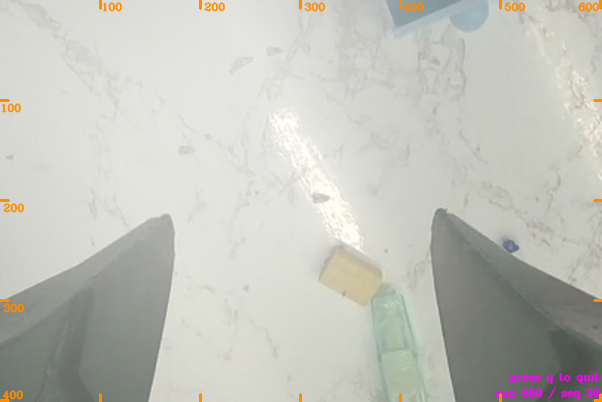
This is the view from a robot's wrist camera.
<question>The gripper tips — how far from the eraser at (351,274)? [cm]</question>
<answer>About 20.4cm.</answer>
